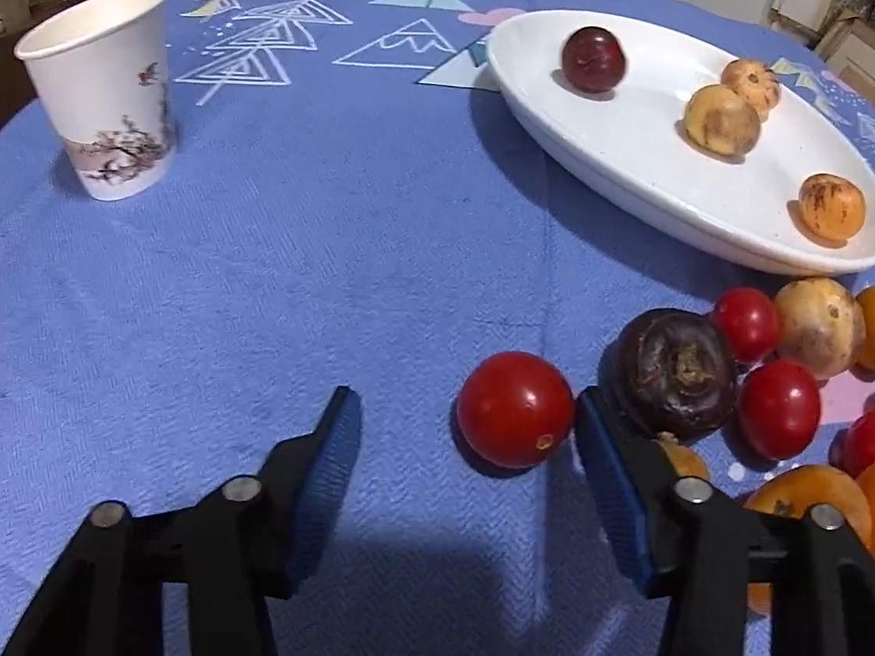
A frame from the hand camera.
Pushing the round glossy red tomato located at (513, 407) in a straight line until it touches the paper cup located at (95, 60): which way does the round glossy red tomato located at (513, 407) travel in the camera's view, right or left? left
If someone accidentally deleted half the image and the paper cup survived, which half went, right or left? right
Which half of the photo should I crop off to keep the part of the oval white ceramic plate located at (617, 141), left or right? left
